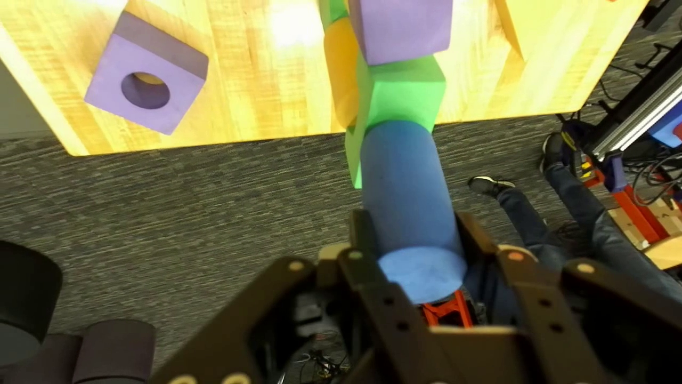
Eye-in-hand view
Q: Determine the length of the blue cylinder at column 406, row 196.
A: About 8.8 centimetres.
